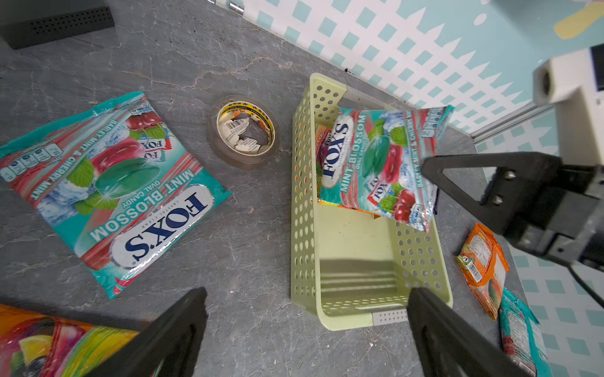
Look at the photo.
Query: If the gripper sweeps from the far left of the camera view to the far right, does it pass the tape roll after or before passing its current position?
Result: Before
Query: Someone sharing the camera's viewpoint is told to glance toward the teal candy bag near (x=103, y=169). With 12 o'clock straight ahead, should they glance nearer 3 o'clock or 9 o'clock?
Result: 9 o'clock
